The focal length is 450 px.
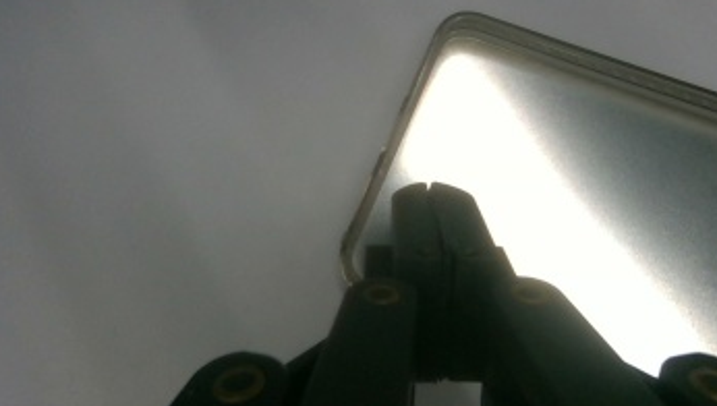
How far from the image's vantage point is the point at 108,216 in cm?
13.3

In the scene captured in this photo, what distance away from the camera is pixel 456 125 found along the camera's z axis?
0.433 ft

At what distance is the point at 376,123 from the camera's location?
131mm

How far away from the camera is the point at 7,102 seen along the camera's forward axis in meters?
0.14

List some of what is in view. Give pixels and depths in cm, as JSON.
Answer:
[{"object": "case", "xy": [612, 166], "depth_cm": 12.6}]

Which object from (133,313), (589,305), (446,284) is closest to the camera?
(446,284)

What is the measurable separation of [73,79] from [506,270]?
0.459 ft

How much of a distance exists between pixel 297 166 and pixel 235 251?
0.03m

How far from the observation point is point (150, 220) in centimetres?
13.1

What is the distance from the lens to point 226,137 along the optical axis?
13.4cm

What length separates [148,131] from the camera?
0.448 feet

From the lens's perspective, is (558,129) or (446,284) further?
(558,129)

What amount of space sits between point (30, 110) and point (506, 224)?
14.4cm

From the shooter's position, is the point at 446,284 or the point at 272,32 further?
the point at 272,32

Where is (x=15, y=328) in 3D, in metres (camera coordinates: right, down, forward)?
(-0.093, 0.034, 0.128)

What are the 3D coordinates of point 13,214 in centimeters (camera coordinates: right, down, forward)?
(-9.9, 0.3, 13.5)

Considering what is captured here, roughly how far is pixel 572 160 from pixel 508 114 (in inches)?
0.91

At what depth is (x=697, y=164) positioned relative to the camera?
0.409ft
